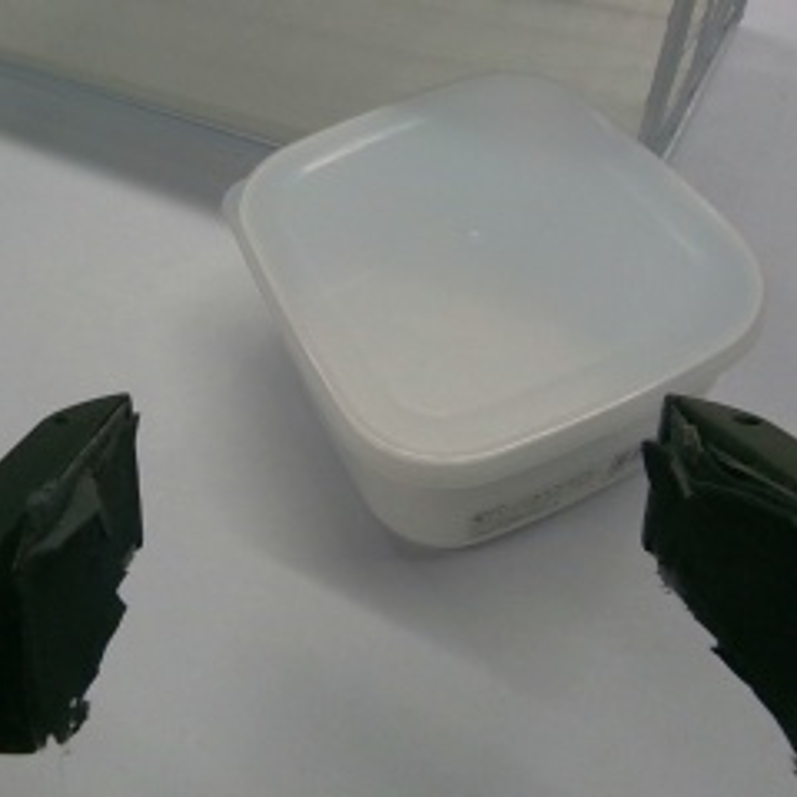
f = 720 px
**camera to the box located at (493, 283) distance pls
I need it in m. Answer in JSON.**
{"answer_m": 0.183}

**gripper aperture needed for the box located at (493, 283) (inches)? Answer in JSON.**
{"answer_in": 4.5}

